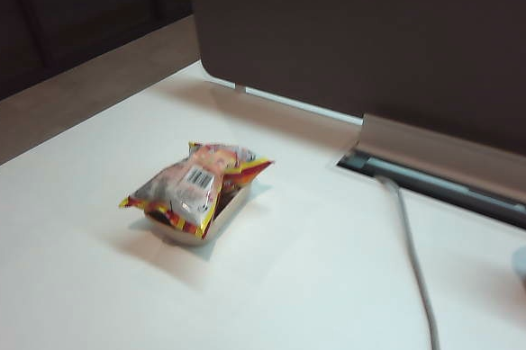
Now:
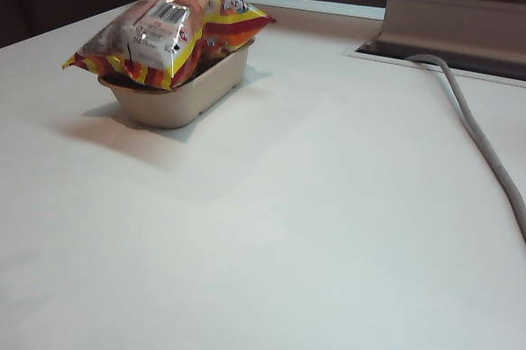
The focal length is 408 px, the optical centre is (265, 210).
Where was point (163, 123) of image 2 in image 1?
[191, 243]
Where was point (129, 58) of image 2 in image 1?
[170, 209]
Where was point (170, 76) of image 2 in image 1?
[202, 230]
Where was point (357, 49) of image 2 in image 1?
[338, 162]
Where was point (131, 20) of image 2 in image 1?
[173, 182]
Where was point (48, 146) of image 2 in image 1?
[107, 260]
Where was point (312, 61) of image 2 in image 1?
[303, 174]
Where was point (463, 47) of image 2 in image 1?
[420, 164]
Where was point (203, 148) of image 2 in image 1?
[221, 268]
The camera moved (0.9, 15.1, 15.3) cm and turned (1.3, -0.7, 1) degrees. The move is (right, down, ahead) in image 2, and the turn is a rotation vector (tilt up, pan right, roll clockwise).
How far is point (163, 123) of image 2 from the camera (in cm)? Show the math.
In image 1: (191, 243)
Lens distortion: small
Without the rotation = (191, 243) rotated by (-1.3, 0.7, -1) degrees = (197, 254)
Shift in y = 254 - 123 = 131 px
Pixels from centre = 254 - 210 = 44 px
Depth = (focal length · move down - pixels from centre · move ahead) / shift = (408 · 15.1 - 44 · 15.3) / 131 = (6160.8 - 673.2) / 131 = 5487.6 / 131 = 41.9 cm
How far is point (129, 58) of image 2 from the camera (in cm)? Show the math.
In image 1: (170, 209)
Lens distortion: small
Without the rotation = (170, 209) rotated by (-1.3, 0.7, -1) degrees = (175, 220)
Shift in y = 220 - 58 = 162 px
Pixels from centre = 220 - 210 = 10 px
Depth = (focal length · move down - pixels from centre · move ahead) / shift = (408 · 15.1 - 10 · 15.3) / 162 = (6160.8 - 153) / 162 = 6007.8 / 162 = 37.1 cm
